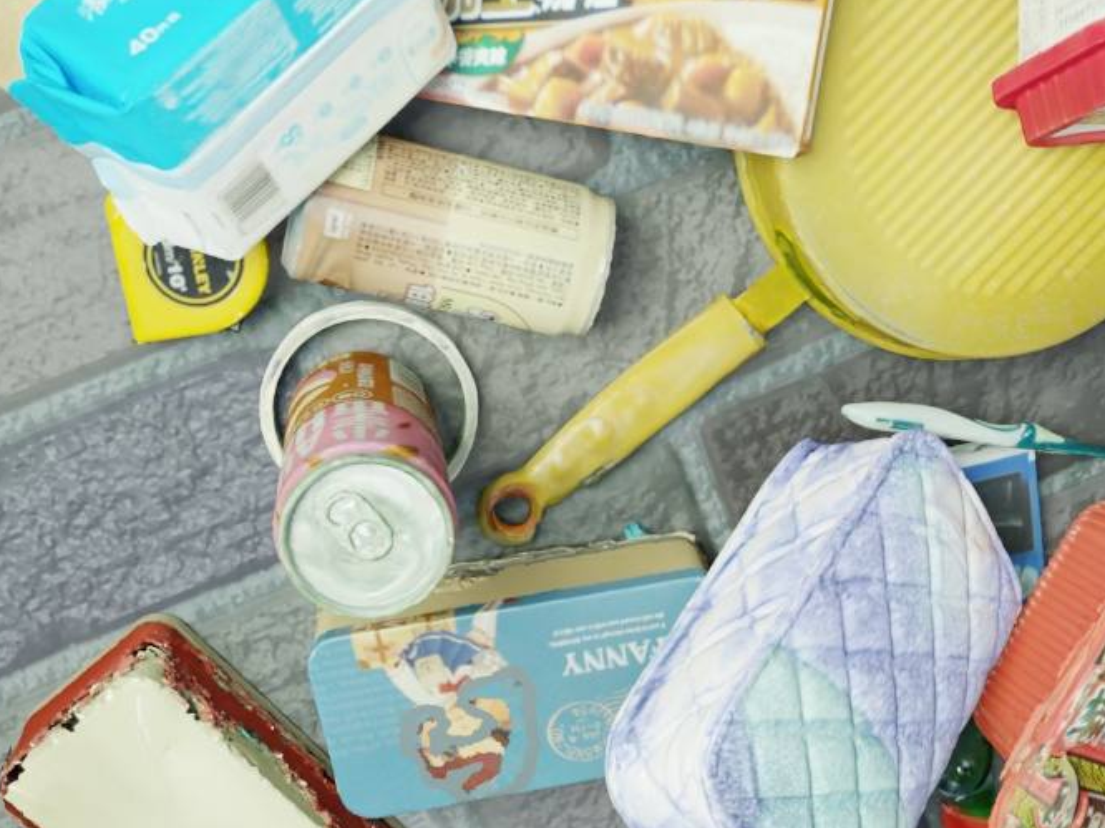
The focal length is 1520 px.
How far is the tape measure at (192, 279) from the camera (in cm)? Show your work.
Endpoints: (117, 268), (269, 268)
Real span ≈ 5.7 cm
Span in pixels = 269 - 117 = 152 px
Depth = focal length * real span / span in pixels = 1520 * 5.7 / 152 = 57.0 cm
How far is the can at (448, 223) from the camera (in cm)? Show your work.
Endpoints: (292, 214), (606, 284)
Real span ≈ 12.1 cm
Span in pixels = sqrt((606 - 292)^2 + (284 - 214)^2) = 322 px
Depth = focal length * real span / span in pixels = 1520 * 12.1 / 322 = 57.1 cm
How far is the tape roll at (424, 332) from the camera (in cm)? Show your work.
Endpoints: (258, 393), (478, 393)
Real span ≈ 8.8 cm
Span in pixels = 478 - 258 = 220 px
Depth = focal length * real span / span in pixels = 1520 * 8.8 / 220 = 60.8 cm
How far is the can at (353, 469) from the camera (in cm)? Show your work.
Endpoints: (365, 351), (365, 620)
Real span ≈ 9.5 cm
Span in pixels = 620 - 351 = 269 px
Depth = focal length * real span / span in pixels = 1520 * 9.5 / 269 = 53.7 cm
